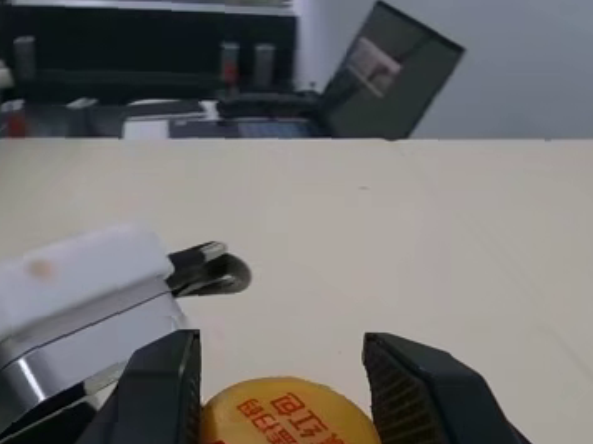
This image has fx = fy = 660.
What is the true 3D distance from the spot at pixel (445,74) to the spot at pixel (287,403) in cm? Roughly is fine. Spell it out.
Answer:
eighty-three centimetres
Could you estimate how far the spot at pixel (274,391) is from the camera in cm? Roughly is fine. Spell it out.
Answer:
nine centimetres
I need to know which is nearer the camera, the spot at pixel (418,62) or the spot at pixel (287,403).
Answer:
the spot at pixel (287,403)
From the camera's viewpoint, is the spot at pixel (445,74) closer in than the spot at pixel (352,80)? (Y/N)
Answer:
Y
which one closer to camera, the spot at pixel (543,345) or the spot at pixel (338,123)?
Answer:
the spot at pixel (543,345)
